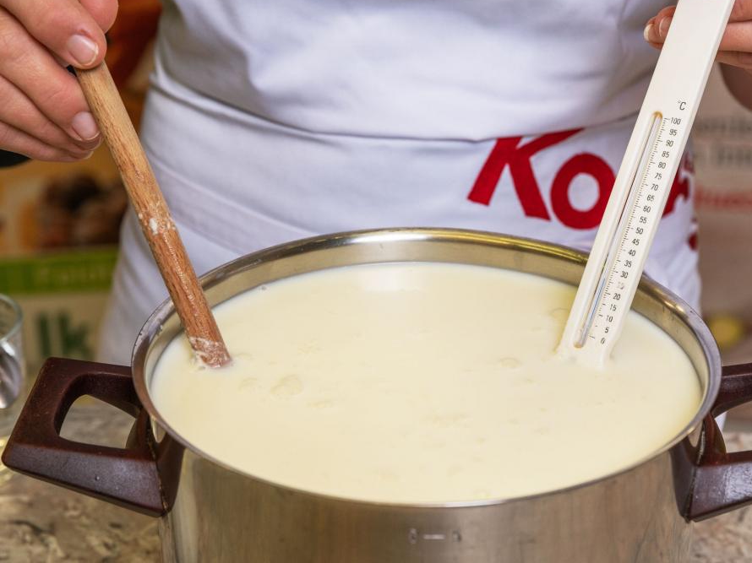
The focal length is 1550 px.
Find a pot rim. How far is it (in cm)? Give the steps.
Position in the image: (414, 236)
Edge pixels: (144, 329), (718, 350)
Apparent span = √((718 − 144)² + (350 − 329)²) = 574 px
True span ≈ 26.8 cm
Distance = focal length × true span / apparent span = 1550 × 26.8 / 574 = 72.4 cm
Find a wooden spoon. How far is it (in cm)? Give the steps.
Position in the image: (155, 217)
Edge pixels: (91, 70), (218, 366)
Apparent span = √((218 − 91)² + (366 − 70)²) = 322 px
True span ≈ 13.6 cm
Distance = focal length × true span / apparent span = 1550 × 13.6 / 322 = 65.5 cm
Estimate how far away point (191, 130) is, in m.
0.860
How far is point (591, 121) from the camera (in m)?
0.826
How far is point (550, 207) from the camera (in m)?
0.834
